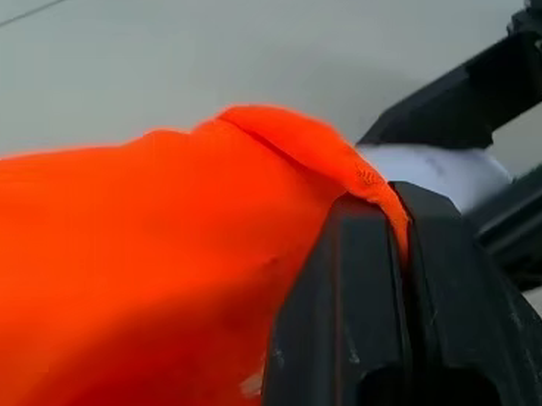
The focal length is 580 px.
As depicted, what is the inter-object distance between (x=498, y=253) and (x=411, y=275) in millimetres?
52

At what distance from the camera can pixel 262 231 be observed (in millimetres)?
108

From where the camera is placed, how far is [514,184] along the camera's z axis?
124mm

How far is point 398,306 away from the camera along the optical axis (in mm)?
66

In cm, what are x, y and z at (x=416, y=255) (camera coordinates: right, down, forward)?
(1.8, 0.6, 7.2)

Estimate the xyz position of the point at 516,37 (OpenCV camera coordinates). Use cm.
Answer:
(6.6, -4.5, 14.8)

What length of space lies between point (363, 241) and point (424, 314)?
0.013m

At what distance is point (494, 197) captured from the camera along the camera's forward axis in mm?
125

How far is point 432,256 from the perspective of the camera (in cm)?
7.0

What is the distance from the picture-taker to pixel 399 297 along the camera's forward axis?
67 mm

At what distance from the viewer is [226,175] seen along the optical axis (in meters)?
0.115

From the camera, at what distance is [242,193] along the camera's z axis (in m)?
0.111

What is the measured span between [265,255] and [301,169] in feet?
0.055

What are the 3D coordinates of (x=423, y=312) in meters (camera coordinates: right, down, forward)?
(0.017, 0.012, 0.065)

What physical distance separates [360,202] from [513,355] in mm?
32

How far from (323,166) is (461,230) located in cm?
3.1

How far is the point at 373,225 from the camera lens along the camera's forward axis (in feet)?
0.251
